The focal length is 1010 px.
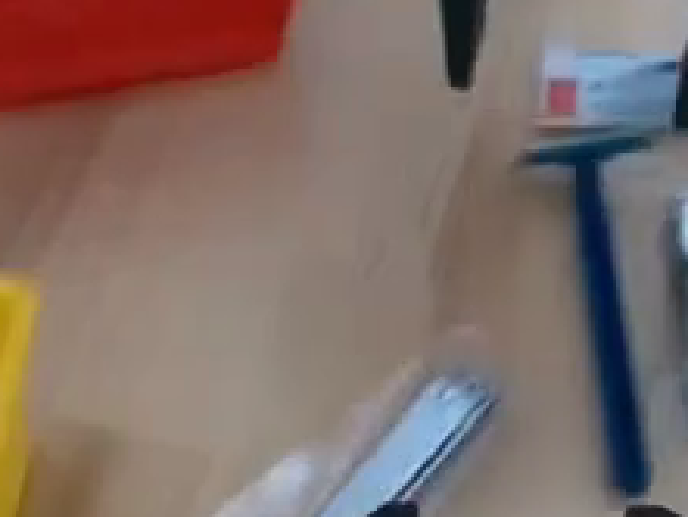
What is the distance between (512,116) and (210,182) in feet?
0.327

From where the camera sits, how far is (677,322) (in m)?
0.287

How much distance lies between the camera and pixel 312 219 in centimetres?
30.8

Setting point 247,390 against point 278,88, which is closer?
point 247,390

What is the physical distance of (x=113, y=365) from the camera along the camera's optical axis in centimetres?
27.8

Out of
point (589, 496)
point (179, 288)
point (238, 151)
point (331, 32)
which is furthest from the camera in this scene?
point (331, 32)

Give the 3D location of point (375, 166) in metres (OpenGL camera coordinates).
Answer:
(0.011, 0.028, -0.321)

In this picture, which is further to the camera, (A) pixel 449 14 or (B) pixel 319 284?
(B) pixel 319 284

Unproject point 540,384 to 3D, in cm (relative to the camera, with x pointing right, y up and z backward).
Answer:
(5.5, -3.5, -27.4)

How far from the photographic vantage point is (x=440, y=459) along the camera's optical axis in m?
0.261

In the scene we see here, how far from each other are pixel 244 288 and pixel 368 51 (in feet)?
0.339

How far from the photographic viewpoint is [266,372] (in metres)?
0.277

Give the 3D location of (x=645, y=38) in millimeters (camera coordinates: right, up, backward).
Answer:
(107, 77, -357)

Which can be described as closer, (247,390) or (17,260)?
(247,390)

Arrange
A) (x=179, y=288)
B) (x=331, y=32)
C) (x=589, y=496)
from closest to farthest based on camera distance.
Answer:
(x=589, y=496), (x=179, y=288), (x=331, y=32)

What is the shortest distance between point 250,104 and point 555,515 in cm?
16.5

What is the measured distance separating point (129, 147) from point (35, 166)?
0.092ft

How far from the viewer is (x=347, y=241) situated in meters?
0.304

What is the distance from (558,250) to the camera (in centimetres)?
30.2

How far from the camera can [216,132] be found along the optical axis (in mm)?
328

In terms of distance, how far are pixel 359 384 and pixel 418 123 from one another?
98mm

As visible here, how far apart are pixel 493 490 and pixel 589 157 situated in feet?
0.386

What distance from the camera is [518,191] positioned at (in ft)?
1.036
